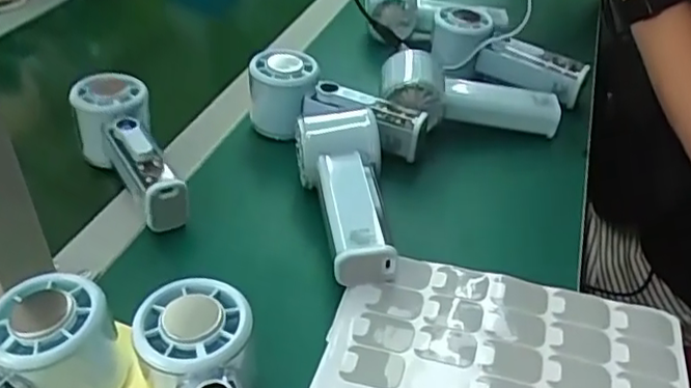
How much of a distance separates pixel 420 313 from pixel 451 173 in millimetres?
180

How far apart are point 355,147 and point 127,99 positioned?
0.184 m

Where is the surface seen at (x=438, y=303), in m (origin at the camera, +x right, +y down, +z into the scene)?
(0.058, 0.068, 0.415)

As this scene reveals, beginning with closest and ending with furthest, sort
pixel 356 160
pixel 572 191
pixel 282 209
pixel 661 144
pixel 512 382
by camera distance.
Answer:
pixel 512 382 < pixel 356 160 < pixel 282 209 < pixel 572 191 < pixel 661 144

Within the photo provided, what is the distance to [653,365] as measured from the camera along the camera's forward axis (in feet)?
1.245

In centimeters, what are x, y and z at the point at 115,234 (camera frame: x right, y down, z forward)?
(-16.4, 2.9, 47.6)

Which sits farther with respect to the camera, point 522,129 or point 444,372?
point 522,129

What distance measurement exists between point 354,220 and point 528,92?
0.235 metres

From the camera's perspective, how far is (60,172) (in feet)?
2.968

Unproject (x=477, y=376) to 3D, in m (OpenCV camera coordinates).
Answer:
(0.074, 0.101, 0.371)

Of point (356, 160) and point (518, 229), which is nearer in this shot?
point (356, 160)

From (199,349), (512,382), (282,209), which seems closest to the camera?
(199,349)

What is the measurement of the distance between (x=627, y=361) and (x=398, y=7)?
428 mm

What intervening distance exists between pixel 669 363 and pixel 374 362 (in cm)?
17.0

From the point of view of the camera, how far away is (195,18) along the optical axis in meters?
1.462

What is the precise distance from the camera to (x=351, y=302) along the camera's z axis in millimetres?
411

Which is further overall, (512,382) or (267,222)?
(267,222)

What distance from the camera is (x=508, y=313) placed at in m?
0.404

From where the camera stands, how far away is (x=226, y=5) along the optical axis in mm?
1293

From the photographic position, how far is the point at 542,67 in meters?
0.603

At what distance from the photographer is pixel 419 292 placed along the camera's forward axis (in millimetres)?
419

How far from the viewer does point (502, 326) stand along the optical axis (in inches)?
15.64

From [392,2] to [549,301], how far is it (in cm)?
37.7
